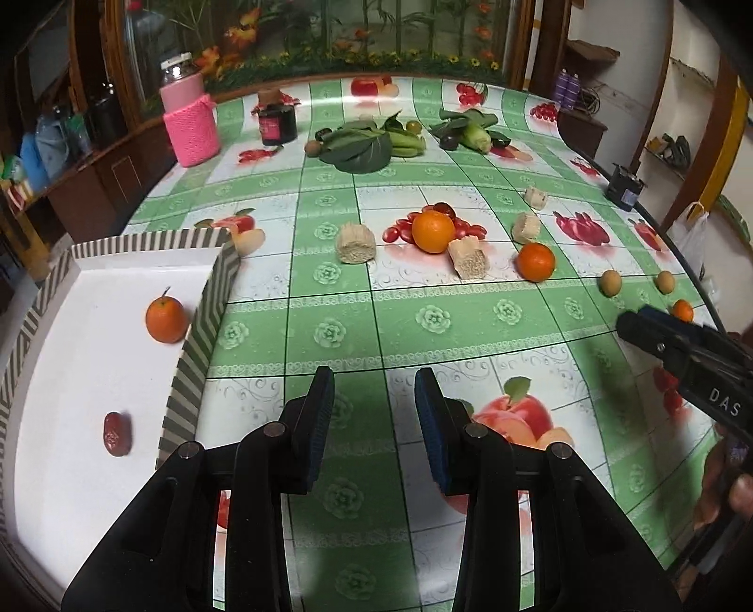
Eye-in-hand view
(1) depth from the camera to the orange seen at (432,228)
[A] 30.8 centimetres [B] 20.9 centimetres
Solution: B
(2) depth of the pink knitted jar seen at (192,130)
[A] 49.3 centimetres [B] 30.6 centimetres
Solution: B
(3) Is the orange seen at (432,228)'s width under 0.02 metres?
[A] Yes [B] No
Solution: B
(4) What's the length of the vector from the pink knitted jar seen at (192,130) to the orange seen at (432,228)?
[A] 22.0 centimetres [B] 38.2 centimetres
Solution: B
